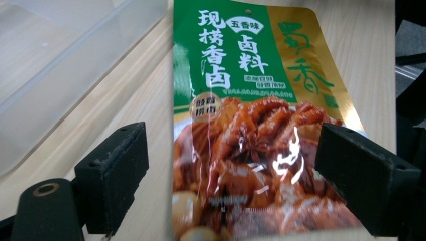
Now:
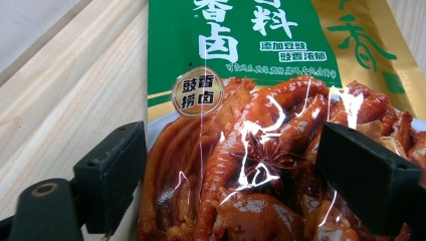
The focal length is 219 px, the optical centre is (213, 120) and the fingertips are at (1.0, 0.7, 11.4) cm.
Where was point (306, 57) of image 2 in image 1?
[273, 86]
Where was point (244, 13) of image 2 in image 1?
[234, 58]
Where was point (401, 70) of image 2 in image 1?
[336, 94]
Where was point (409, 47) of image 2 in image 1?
[342, 79]
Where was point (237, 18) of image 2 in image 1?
[229, 61]
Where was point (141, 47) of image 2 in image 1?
[167, 78]
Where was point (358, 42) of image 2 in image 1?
[306, 77]
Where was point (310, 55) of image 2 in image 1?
[276, 85]
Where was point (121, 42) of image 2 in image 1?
[154, 75]
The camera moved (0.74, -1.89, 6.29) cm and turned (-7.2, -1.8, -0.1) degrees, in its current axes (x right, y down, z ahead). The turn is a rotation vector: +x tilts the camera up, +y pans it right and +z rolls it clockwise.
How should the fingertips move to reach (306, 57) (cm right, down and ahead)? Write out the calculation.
Same point in image 1: (273, 86)
Lens distortion: small
Corrected for the turn = (273, 86) rotated by (7.2, 1.8, 0.1) degrees = (282, 57)
Parallax in x = 282 - 306 = -24 px
Pixels from centre = 282 - 213 = 69 px
Depth = (focal length * move right - pixels from centre * move ahead) / parallax = (219 * 0.74 - 69 * 6.29) / (-24) = (162.06 - 434.01) / (-24) = -271.95 / (-24) = 11.3 cm
Right of the camera = (x - centre x) * depth / focal length = (306 - 213) * 11.3 / 219 = 4.8 cm
Down from the camera = (y - centre y) * depth / focal length = (57 - 120) * 11.3 / 219 = -3.3 cm
From the fingertips = (right, down, depth) - fingertips = (4.8, -3.3, 11.3) - (1.0, 0.7, 11.4) = (3.8, -4.0, -0.1) cm
If I closed now, would that point be between the fingertips? no
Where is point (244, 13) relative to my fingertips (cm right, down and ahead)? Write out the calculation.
Same point in image 1: (234, 58)
Lens distortion: small
Corrected for the turn = (234, 58) rotated by (7.2, 1.8, 0.1) degrees = (242, 27)
Parallax in y = 27 - 13 = 14 px
Pixels from centre = 27 - 120 = -93 px
Depth = (focal length * move down - pixels from centre * move ahead) / parallax = (219 * (-1.89) - (-93) * 6.29) / 14 = (-413.91 - (-584.97)) / 14 = 171.06 / 14 = 12.2 cm
Right of the camera = (x - centre x) * depth / focal length = (244 - 213) * 12.2 / 219 = 1.7 cm
Down from the camera = (y - centre y) * depth / focal length = (13 - 120) * 12.2 / 219 = -6.0 cm
From the fingertips = (right, down, depth) - fingertips = (1.7, -6.0, 12.2) - (1.0, 0.7, 11.4) = (0.7, -6.7, 0.8) cm
If I closed now, would that point be between the fingertips? no
